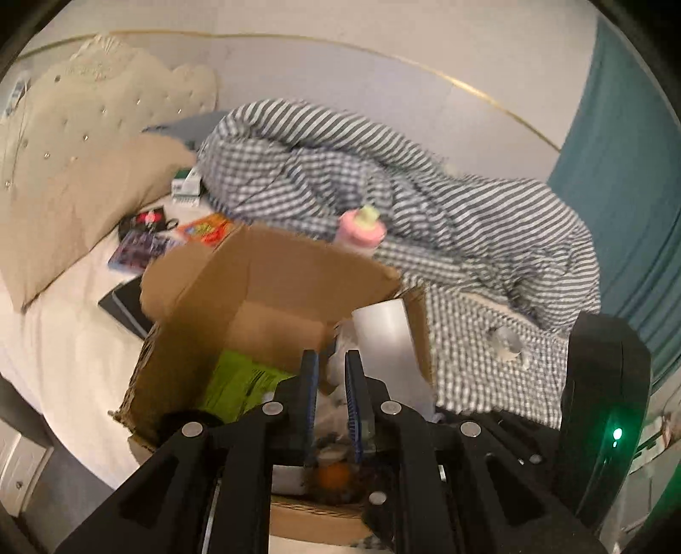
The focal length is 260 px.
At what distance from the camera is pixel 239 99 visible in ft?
3.779

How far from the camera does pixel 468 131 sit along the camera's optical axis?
1029mm

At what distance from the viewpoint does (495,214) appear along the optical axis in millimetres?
467

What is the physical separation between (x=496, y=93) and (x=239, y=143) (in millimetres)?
1294

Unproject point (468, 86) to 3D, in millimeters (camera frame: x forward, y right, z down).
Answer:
(862, 676, -1005)

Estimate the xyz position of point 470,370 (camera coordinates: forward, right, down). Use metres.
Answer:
(0.439, 0.268, 0.153)

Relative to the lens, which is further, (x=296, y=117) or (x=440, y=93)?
(x=440, y=93)

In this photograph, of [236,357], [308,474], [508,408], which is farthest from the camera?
[508,408]

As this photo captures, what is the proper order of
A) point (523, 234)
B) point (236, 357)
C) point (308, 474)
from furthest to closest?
point (523, 234) → point (236, 357) → point (308, 474)

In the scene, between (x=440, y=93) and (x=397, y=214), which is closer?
(x=397, y=214)

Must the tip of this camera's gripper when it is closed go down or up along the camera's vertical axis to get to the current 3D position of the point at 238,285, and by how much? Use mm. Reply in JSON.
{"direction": "up", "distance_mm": 43}

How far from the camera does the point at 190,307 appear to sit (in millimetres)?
224

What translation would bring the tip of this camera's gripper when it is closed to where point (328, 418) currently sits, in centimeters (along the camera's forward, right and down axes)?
(11.3, -0.3, 9.4)

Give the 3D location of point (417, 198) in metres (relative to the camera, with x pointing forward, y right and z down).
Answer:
(0.515, 0.184, -0.197)

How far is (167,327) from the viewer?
0.617 ft

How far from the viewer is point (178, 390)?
0.718ft

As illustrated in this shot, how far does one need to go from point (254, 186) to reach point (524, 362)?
719mm

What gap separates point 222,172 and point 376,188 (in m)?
0.320

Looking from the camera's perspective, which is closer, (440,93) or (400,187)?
(400,187)

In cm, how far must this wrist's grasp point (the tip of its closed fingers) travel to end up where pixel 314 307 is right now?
27.4

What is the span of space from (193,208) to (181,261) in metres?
0.444

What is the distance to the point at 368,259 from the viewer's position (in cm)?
33.7

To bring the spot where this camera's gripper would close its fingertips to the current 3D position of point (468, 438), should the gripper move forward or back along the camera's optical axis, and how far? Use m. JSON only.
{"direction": "back", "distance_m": 0.070}

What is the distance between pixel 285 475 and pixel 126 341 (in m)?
0.295

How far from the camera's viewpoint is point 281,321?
0.403 metres

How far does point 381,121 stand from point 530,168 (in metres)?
0.886

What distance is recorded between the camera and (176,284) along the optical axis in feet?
0.671
